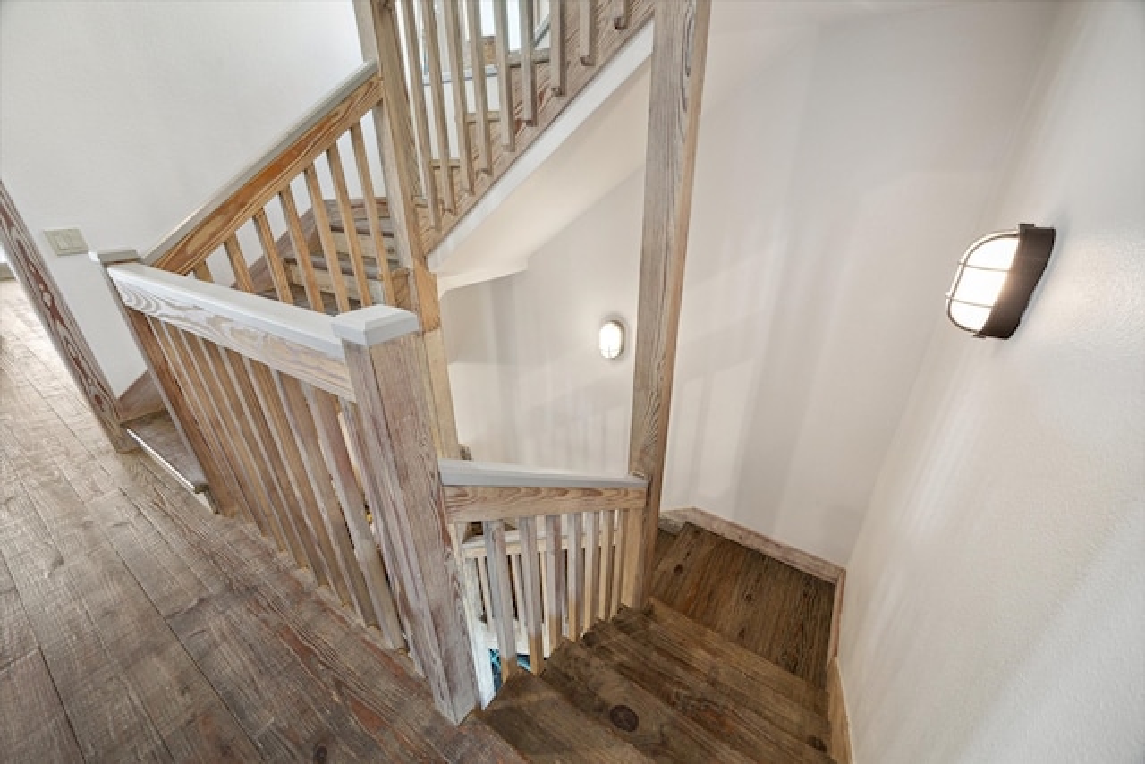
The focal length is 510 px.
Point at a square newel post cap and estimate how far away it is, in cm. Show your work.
Position in the image: (374, 324)
Endpoints: (333, 328), (417, 322)
Size in the image = √((417 - 333)² + (328 - 322)²) = 84 px
Real size ≈ 14.6 cm
Depth = focal length × real size / size in the image = 510 × 14.6 / 84 = 88.6 cm
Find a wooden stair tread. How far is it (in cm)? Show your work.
Position in the image: (716, 657)
Endpoints: (621, 612), (825, 707)
Size in the image = √((825 - 621)² + (707 - 612)²) = 225 px
Real size ≈ 99.9 cm
Depth = focal length × real size / size in the image = 510 × 99.9 / 225 = 226.4 cm
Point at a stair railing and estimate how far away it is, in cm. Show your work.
Position in the image: (317, 449)
Endpoints: (131, 253), (478, 700)
Size in the image = √((478 - 131)² + (700 - 253)²) = 566 px
Real size ≈ 137.4 cm
Depth = focal length × real size / size in the image = 510 × 137.4 / 566 = 123.8 cm
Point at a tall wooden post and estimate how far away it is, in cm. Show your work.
Position in the image: (408, 496)
Endpoints: (369, 310), (455, 721)
Size in the image = √((455 - 369)² + (721 - 310)²) = 420 px
Real size ≈ 86.5 cm
Depth = focal length × real size / size in the image = 510 × 86.5 / 420 = 105.0 cm
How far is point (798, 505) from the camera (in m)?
2.926
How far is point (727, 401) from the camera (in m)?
2.982
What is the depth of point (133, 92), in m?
2.604
